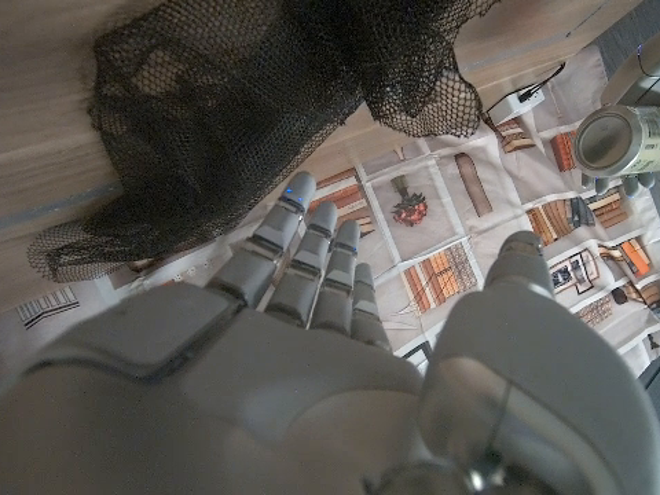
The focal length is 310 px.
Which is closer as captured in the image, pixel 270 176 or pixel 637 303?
pixel 270 176

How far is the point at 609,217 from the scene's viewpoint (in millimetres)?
836

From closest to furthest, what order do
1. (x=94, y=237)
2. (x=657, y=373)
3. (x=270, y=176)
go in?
(x=270, y=176) → (x=94, y=237) → (x=657, y=373)

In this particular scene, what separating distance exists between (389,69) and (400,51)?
1.4 cm

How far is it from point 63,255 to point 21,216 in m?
0.049

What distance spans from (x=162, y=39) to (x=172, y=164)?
3.54 inches

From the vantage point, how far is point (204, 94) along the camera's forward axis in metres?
0.236

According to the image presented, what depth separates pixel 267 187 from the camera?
0.963ft

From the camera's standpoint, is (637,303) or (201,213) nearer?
(201,213)

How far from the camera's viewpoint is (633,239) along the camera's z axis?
0.821 m

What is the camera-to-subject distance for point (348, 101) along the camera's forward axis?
0.816 feet

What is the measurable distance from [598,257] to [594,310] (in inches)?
5.76

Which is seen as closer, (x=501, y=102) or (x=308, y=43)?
(x=308, y=43)

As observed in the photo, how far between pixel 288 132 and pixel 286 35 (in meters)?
0.061

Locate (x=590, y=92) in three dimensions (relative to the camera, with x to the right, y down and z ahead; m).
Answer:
(0.790, -0.434, 0.843)

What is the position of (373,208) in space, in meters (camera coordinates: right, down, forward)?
(0.101, -0.081, 0.684)

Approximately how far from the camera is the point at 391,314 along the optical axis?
65.8 cm

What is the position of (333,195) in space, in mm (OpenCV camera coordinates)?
(12, -102, 670)

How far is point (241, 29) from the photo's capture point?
0.676 feet

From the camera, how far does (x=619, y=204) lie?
83.2 centimetres

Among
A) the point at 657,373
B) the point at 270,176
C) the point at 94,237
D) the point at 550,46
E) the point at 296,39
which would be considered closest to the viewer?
the point at 296,39

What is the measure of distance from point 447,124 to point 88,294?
0.606 m

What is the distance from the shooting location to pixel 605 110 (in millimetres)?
276
